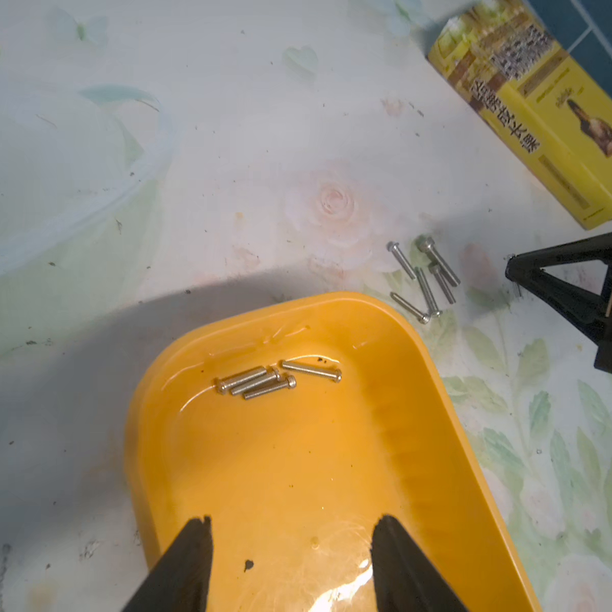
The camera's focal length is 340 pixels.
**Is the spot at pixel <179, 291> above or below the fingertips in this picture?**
Above

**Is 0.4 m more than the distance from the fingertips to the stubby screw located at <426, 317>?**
Yes

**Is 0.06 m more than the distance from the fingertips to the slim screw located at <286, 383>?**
No

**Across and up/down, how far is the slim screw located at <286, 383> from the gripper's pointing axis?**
Left 0.003 m; down 0.048 m

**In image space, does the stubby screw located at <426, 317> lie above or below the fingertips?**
Above

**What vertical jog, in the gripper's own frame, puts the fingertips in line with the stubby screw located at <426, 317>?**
Down 0.034 m

